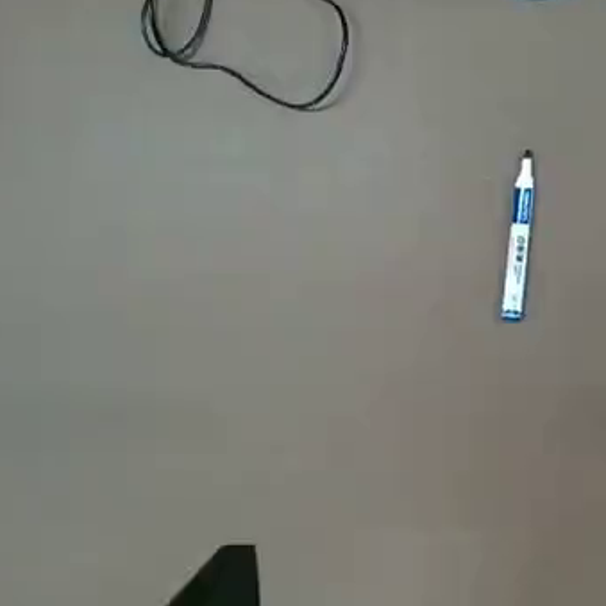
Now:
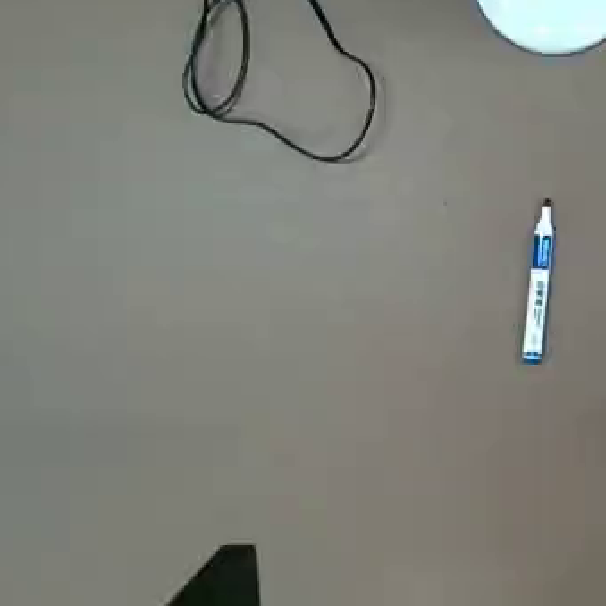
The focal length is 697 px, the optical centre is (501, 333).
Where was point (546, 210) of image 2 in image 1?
[526, 161]
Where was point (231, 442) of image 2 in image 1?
[200, 403]
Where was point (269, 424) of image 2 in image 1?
[239, 385]
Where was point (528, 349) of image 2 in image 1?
[508, 307]
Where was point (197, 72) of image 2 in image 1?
[156, 11]
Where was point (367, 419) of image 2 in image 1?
[341, 379]
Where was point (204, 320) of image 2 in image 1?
[170, 277]
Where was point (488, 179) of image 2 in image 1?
[466, 129]
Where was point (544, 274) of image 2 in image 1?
[524, 229]
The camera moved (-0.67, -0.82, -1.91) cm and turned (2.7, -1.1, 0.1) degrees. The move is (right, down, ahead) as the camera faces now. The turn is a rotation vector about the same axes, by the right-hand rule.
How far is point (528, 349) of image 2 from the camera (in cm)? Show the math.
Same point in image 1: (508, 307)
Lens distortion: small
With the camera's turn undone = (508, 307) rotated by (-2.7, 1.1, -0.1) degrees = (521, 340)
Parallax in y = 340 − 349 = -9 px, too small to triangulate
Estimated depth ≈ 58.0 cm
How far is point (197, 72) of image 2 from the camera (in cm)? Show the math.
Same point in image 1: (156, 11)
Lens distortion: small
With the camera's turn undone = (156, 11) rotated by (-2.7, 1.1, -0.1) degrees = (179, 53)
Parallax in y = 53 − 72 = -19 px
Pixels from centre = 53 − 333 = -280 px
Depth = (focal length × move down − pixels from centre × move ahead) ÷ parallax = (697 × (-0.82) − (-280) × (-1.91)) ÷ (-19) = (-571.54 − 534.8) ÷ (-19) = -1106.34 ÷ (-19) = 58.2 cm
